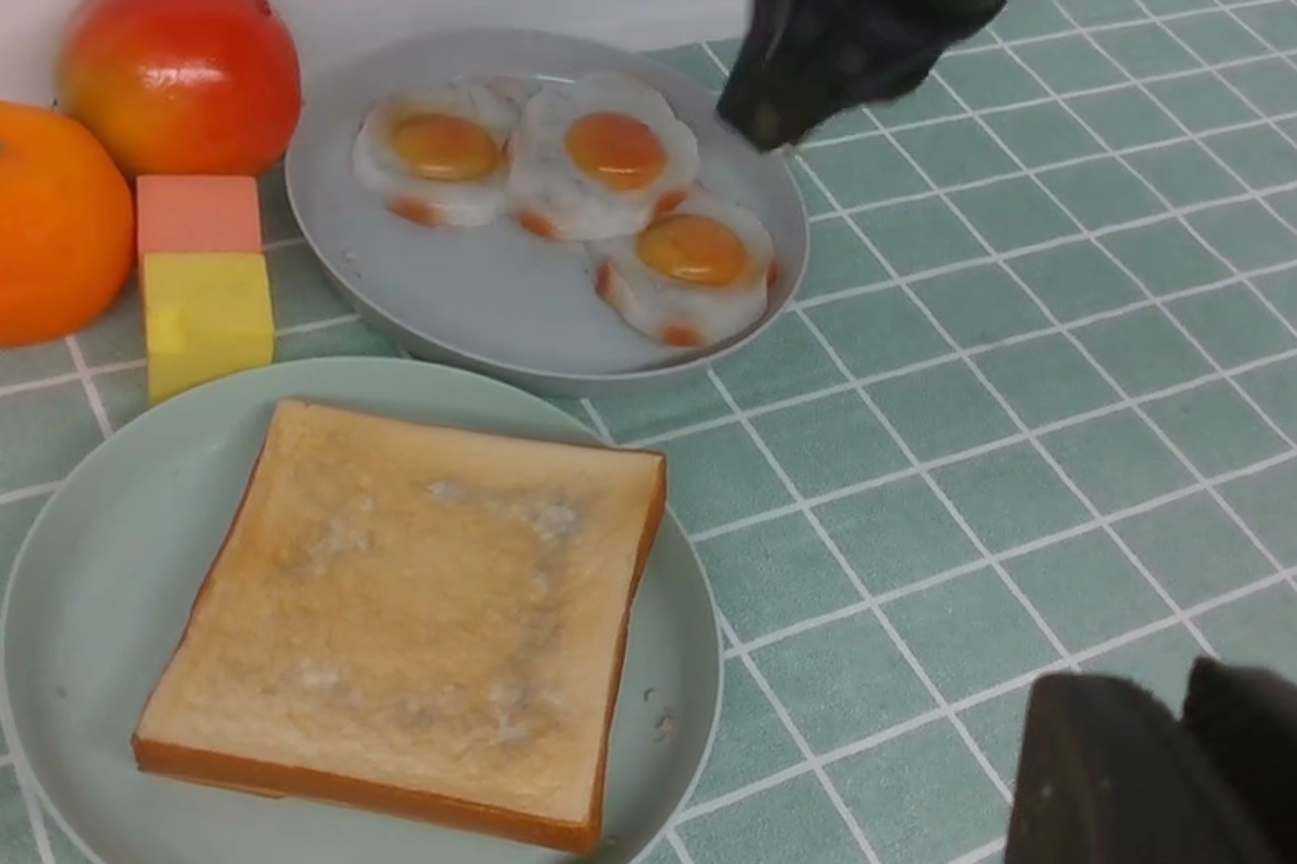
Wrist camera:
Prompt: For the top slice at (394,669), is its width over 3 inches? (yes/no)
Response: yes

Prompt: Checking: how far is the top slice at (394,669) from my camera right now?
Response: Close to 14.4 inches.

